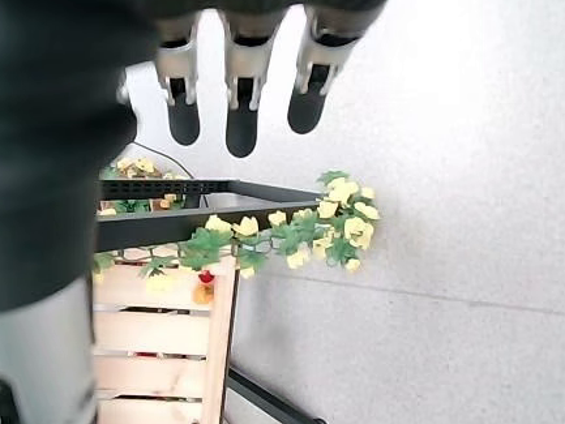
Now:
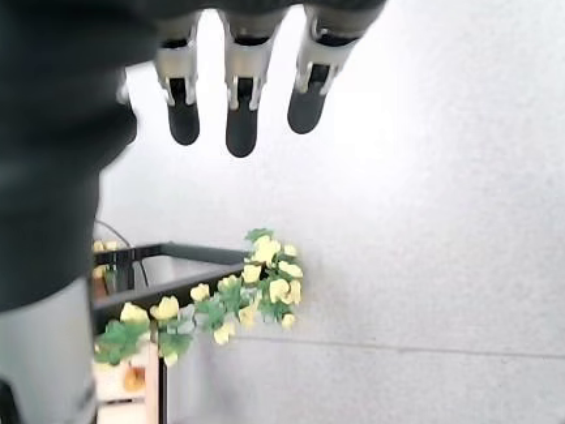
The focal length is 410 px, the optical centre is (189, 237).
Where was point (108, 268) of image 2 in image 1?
[177, 197]
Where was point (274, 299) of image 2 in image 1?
[346, 238]
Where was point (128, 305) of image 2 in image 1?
[214, 217]
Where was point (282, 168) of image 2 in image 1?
[370, 106]
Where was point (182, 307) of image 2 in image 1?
[260, 228]
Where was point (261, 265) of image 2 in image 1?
[337, 203]
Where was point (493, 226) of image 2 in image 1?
out of view
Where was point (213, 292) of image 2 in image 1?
[289, 221]
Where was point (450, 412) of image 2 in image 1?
[515, 369]
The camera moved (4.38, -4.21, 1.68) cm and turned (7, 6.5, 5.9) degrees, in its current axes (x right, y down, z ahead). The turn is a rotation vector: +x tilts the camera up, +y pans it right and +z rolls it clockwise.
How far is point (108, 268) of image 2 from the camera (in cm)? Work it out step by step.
Match in image 1: (177, 197)
Lens distortion: small
Without the rotation = (177, 197) rotated by (-7, -6.5, -5.9) degrees = (129, 251)
Disparity in x = 129 - 108 = 21 px
Pixels from centre = 129 - 189 = -60 px
Depth = (focal length × move right - pixels from centre × move ahead) / disparity = (410 × 4.38 - (-60) × 1.68) / 21 = (1795.8 - (-100.8)) / 21 = 1896.6 / 21 = 90.3 cm
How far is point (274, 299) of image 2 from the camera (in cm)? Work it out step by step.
Match in image 1: (346, 238)
Lens distortion: small
Without the rotation = (346, 238) rotated by (-7, -6.5, -5.9) degrees = (297, 274)
Disparity in y = 274 - 299 = -25 px
Pixels from centre = 274 - 237 = 37 px
Depth = (focal length × move down - pixels from centre × move ahead) / disparity = (410 × (-4.21) - 37 × 1.68) / (-25) = (-1726.1 - 62.16) / (-25) = -1788.26 / (-25) = 71.5 cm
